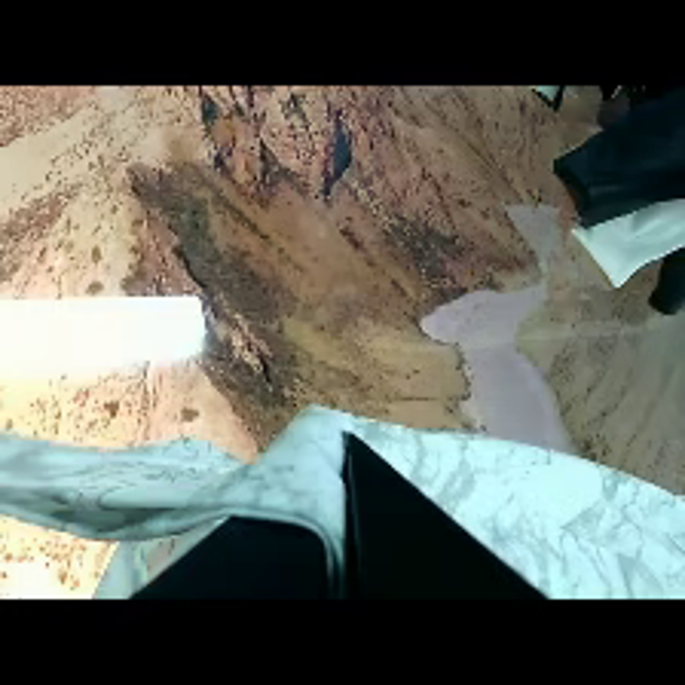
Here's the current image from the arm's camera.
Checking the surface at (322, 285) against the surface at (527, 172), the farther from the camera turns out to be the surface at (527, 172).
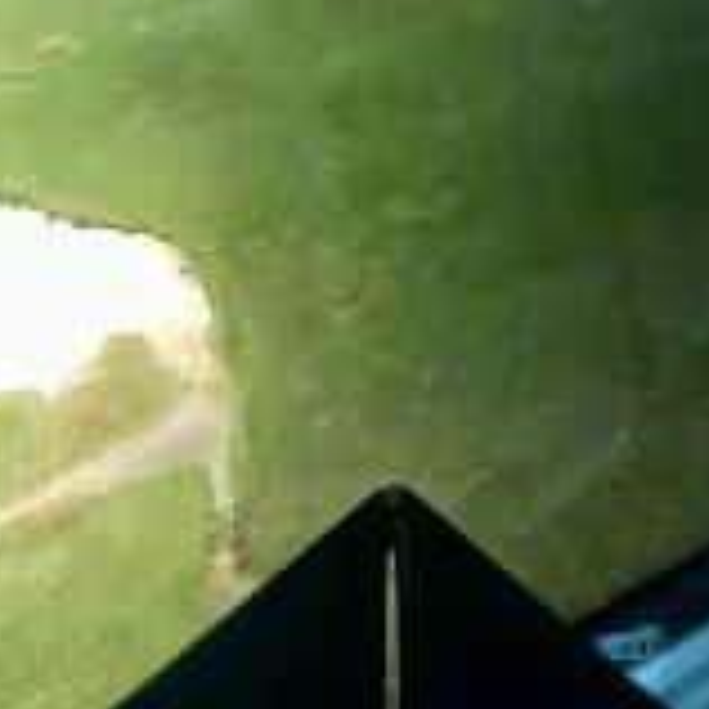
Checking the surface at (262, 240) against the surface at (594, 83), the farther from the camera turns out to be the surface at (594, 83).
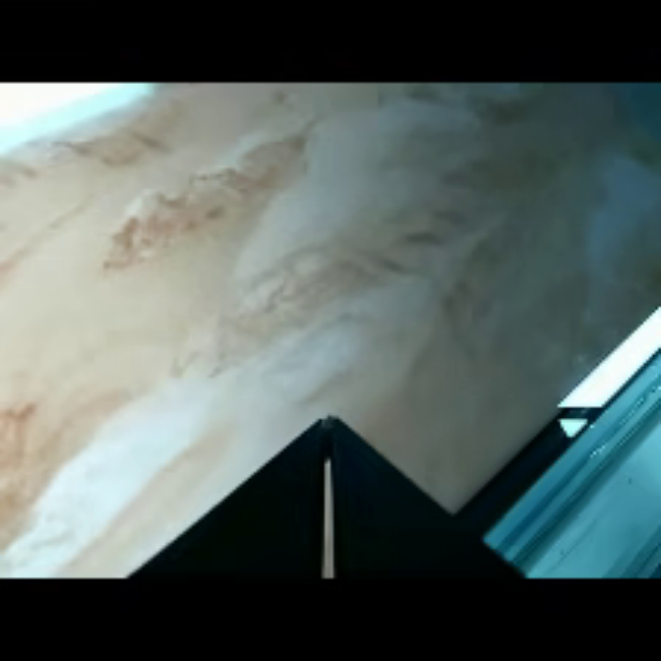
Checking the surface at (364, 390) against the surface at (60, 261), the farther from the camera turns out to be the surface at (364, 390).
